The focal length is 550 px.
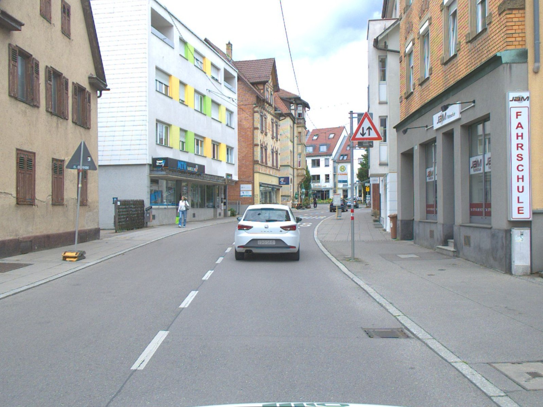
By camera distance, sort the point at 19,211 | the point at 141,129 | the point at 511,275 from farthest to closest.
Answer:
1. the point at 141,129
2. the point at 19,211
3. the point at 511,275

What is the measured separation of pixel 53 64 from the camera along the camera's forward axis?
17.3 metres

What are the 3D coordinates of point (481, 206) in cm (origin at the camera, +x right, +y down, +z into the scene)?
(513, 7, 1337)

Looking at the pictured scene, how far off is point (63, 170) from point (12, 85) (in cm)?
390

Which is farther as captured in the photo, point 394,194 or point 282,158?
point 282,158

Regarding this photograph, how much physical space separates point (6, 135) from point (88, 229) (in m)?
6.55

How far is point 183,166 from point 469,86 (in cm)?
2290

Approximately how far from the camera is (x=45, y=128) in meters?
16.7

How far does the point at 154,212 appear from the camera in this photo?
106 ft

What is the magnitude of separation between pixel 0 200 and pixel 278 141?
52580 millimetres

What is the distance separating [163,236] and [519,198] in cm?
1623

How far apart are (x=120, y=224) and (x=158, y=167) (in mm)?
5536

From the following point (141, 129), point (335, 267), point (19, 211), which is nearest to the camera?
point (335, 267)

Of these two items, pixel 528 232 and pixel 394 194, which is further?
pixel 394 194

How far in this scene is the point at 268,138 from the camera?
6063 centimetres

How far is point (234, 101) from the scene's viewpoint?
48496 mm

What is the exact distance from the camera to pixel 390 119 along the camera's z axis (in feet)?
82.6

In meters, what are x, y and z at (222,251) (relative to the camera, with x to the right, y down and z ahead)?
(-1.51, 1.43, 17.03)

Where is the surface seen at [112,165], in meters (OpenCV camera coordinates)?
(-9.19, -2.14, 31.82)

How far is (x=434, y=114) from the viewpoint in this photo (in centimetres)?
1634

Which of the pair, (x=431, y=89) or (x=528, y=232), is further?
(x=431, y=89)

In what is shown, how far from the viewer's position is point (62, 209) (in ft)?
59.0

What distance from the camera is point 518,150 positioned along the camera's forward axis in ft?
36.3
